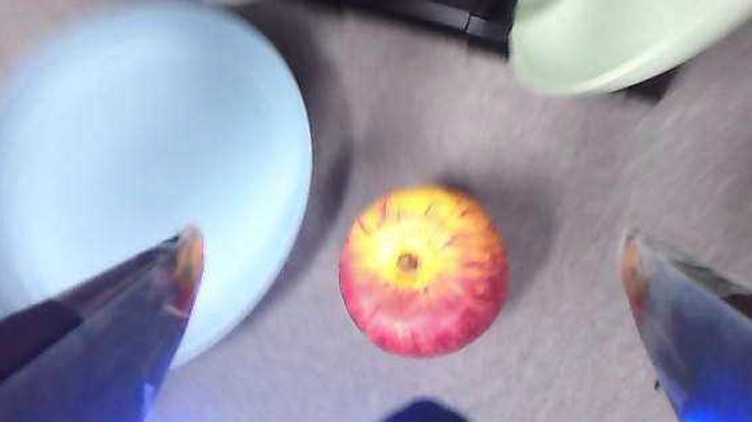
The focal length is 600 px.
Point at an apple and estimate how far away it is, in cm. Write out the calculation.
Pixel: (424, 274)
Edge pixels: (339, 270), (507, 270)
Size in pixels = 507 - 339 = 168 px
Real size: about 6.8 cm
Depth = focal length * real size / size in pixels = 600 * 6.8 / 168 = 24.3 cm
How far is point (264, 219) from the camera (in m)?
0.312
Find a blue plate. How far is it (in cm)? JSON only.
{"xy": [158, 122], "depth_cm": 34.5}
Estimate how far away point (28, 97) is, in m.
0.365
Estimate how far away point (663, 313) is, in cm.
9.2
